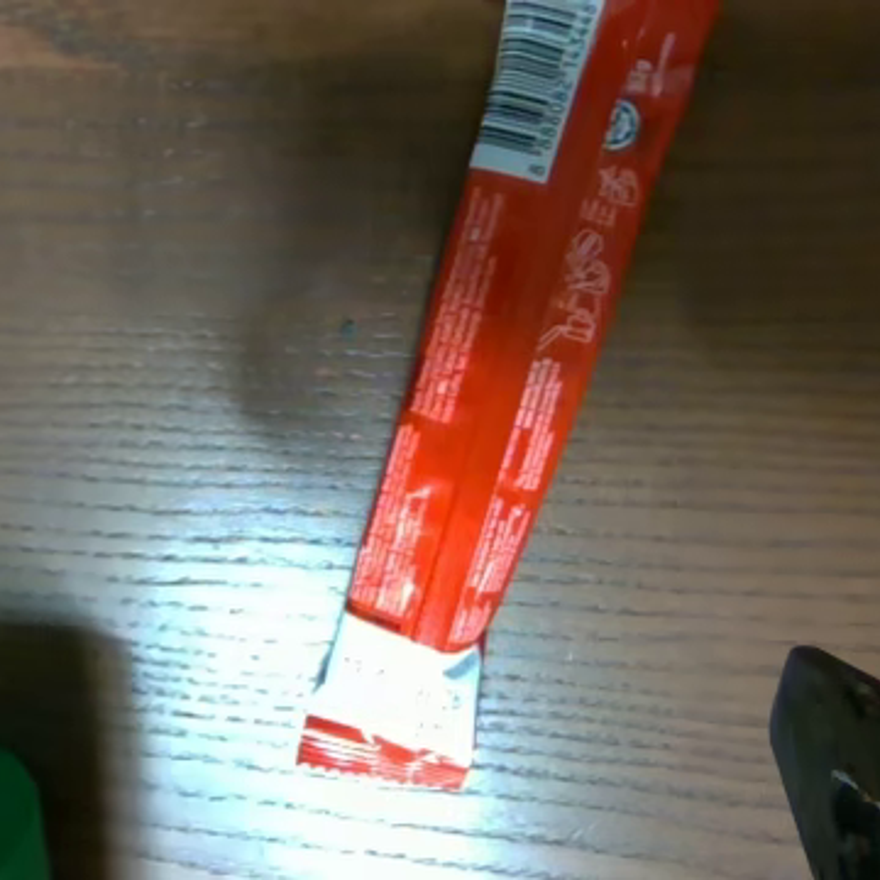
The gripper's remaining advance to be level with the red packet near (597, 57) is 0.070 m.
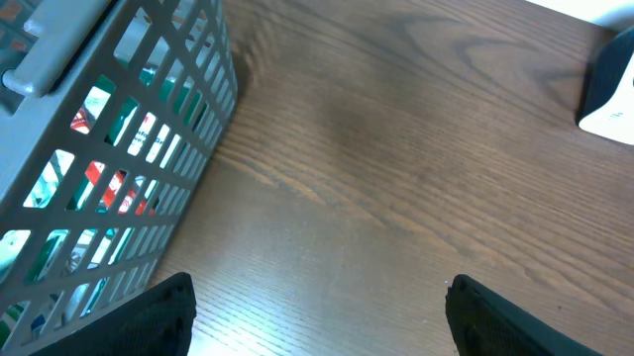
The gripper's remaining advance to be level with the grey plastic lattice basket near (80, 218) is 0.065 m.
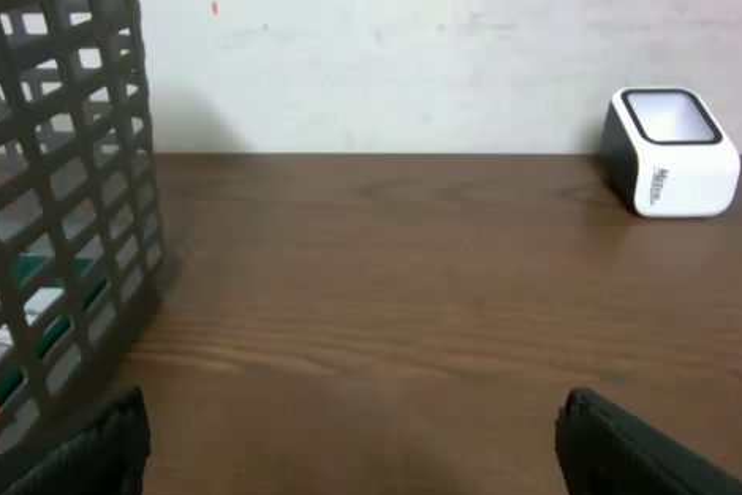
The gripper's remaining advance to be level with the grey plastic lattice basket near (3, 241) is 0.112 m.
